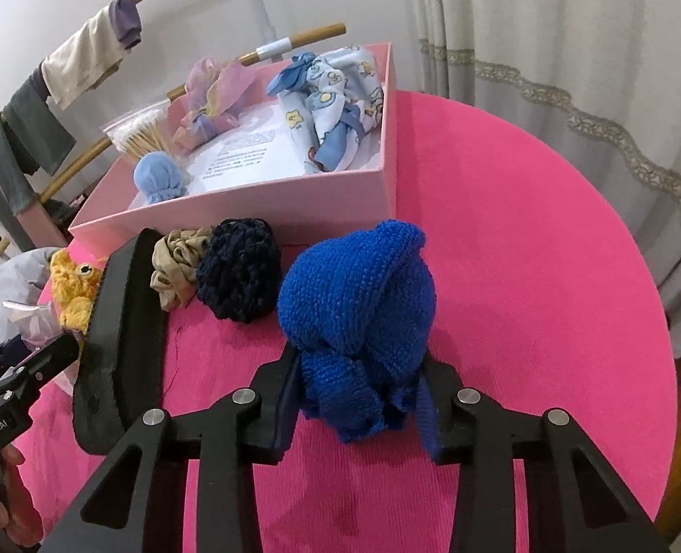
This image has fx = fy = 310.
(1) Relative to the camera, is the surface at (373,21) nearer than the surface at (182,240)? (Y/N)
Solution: N
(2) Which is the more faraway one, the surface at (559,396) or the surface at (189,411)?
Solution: the surface at (189,411)
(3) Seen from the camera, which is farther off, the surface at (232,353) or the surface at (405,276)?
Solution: the surface at (232,353)
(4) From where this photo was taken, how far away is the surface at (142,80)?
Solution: approximately 99.5 centimetres
